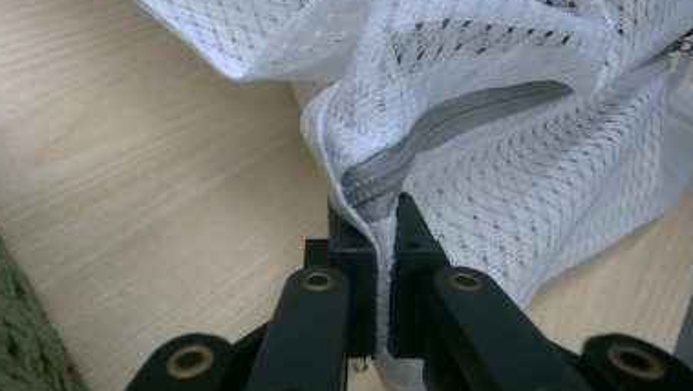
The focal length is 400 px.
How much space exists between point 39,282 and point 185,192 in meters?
0.059

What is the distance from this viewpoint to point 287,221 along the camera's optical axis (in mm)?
171

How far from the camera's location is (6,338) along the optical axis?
87 mm

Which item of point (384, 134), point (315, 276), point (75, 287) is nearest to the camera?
point (315, 276)

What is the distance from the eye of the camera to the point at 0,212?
14.2 centimetres

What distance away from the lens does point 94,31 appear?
0.666ft

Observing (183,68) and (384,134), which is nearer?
(384,134)

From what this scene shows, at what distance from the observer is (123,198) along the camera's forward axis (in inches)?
6.21

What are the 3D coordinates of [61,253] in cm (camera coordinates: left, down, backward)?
(10.4, 2.1, -14.0)

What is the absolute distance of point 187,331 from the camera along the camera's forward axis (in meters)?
0.137

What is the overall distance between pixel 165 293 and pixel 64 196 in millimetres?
58

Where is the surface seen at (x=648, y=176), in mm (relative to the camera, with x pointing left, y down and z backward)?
(-166, -11, -222)

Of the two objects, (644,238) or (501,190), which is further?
(644,238)

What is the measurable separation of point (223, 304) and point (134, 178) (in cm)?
6.7

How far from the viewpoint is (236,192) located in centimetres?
17.2

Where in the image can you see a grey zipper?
[441,137]

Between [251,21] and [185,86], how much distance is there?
59mm

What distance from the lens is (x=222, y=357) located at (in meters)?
0.057
